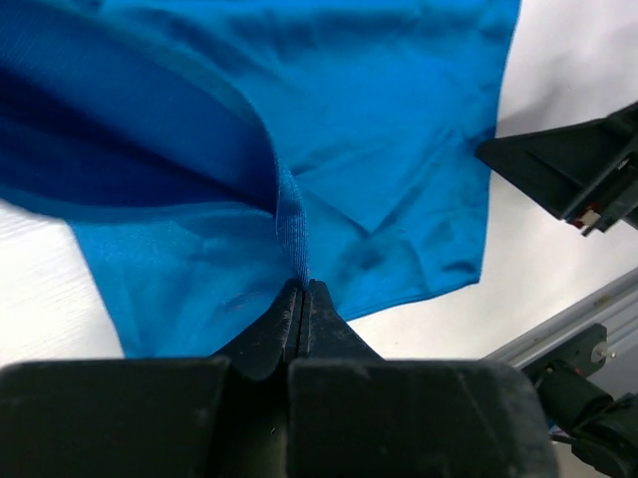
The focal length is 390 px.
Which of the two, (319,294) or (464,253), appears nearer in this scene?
(319,294)

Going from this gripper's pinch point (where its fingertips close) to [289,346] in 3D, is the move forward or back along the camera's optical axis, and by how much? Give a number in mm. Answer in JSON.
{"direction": "back", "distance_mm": 65}

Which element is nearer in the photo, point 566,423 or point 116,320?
point 116,320

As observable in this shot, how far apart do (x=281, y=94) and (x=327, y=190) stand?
71 millimetres

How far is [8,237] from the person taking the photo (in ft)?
0.716

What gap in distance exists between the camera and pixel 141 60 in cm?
20.0

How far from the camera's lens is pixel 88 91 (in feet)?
0.635

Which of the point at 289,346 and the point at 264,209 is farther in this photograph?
the point at 264,209

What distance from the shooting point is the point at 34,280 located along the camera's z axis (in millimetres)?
231

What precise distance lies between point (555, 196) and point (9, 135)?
1.046 ft

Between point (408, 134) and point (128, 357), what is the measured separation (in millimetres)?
251

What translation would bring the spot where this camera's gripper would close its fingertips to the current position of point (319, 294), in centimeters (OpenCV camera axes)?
(0.5, 0.0, -2.5)

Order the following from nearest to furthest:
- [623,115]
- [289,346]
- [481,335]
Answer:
1. [289,346]
2. [623,115]
3. [481,335]

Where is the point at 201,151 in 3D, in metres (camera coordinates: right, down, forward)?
(-0.070, -0.054, 0.226)

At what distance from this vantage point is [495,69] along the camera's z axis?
0.985 ft

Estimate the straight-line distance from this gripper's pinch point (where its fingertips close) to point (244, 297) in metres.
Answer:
0.133

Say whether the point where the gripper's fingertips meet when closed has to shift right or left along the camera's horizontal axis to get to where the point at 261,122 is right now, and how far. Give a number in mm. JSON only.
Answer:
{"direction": "left", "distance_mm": 31}

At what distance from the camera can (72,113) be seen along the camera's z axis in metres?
0.196

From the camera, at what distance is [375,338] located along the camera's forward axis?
0.347 metres

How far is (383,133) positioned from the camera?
0.279 metres

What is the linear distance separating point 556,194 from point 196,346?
264mm

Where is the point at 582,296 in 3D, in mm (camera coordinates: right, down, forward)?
(302, 60, 447)

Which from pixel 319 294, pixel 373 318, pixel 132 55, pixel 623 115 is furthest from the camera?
pixel 373 318

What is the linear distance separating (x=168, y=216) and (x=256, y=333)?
0.171 metres

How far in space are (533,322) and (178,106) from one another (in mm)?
413

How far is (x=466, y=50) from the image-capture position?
28.3cm

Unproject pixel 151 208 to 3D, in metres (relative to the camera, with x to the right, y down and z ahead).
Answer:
(-0.103, -0.022, 0.234)
